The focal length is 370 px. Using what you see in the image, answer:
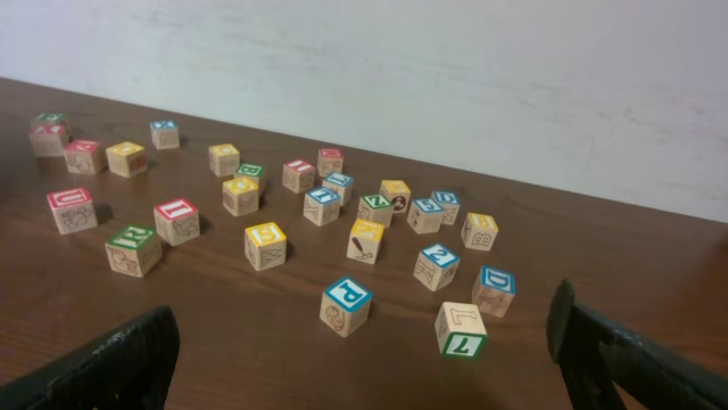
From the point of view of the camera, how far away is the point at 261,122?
62.9cm

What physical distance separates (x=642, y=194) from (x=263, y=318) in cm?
63.7

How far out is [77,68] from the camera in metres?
0.63

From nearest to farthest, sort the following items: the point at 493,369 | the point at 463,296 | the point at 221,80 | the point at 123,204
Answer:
the point at 493,369 → the point at 463,296 → the point at 123,204 → the point at 221,80

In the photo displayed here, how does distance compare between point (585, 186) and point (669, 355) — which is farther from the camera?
point (585, 186)

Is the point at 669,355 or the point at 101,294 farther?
the point at 101,294

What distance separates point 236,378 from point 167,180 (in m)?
0.29

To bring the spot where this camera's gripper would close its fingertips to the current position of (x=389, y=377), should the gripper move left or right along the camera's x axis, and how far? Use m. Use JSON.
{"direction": "right", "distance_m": 0.022}

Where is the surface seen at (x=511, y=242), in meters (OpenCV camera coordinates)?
(0.188, 0.048, 0.460)

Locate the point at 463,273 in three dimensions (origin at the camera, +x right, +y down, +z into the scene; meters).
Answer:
(0.109, 0.075, 0.392)

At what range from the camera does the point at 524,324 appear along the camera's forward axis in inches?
13.57

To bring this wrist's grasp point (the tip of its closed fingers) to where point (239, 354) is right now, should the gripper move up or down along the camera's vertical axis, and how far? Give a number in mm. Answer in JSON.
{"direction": "down", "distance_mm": 77}

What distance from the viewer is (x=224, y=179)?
1.563 feet

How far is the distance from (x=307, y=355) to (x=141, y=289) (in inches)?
5.94

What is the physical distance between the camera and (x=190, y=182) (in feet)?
1.49

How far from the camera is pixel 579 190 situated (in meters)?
0.62

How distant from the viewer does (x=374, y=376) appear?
274mm

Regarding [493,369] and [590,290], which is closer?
[493,369]

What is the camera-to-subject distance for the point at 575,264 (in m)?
0.44

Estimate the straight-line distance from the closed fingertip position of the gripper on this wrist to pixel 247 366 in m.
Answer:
0.20

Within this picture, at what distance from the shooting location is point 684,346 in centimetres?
35.4

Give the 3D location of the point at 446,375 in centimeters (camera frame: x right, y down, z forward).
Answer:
(6.7, 13.3, 28.4)

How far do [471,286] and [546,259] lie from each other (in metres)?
0.13

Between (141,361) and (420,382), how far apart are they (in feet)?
0.79

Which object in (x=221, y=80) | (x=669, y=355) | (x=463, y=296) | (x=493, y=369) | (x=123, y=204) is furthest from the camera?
(x=221, y=80)

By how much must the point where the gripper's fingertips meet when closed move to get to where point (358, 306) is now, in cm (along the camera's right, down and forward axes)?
(-0.1, 4.6, 19.3)

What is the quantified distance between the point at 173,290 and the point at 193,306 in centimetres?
2.6
